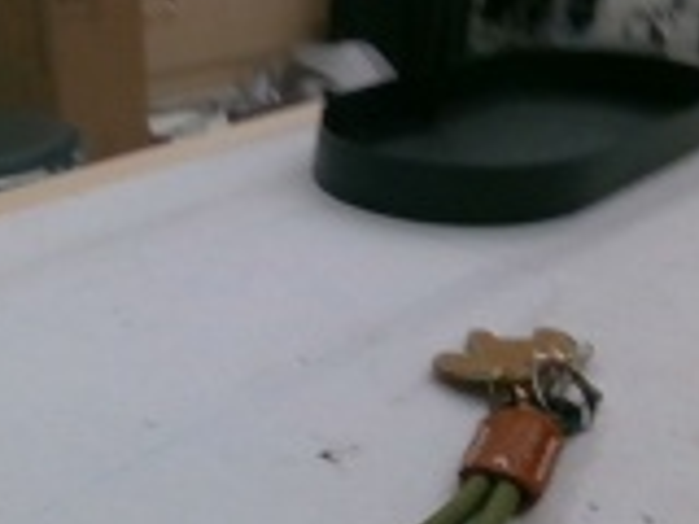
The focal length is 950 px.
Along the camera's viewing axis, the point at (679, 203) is 0.503 m out.
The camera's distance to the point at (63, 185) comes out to 0.562 m.
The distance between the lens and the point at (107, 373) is 0.321 m.
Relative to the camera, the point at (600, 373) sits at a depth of 0.340 m.
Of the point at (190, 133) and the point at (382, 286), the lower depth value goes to the point at (382, 286).
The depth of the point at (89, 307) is 0.365 m.
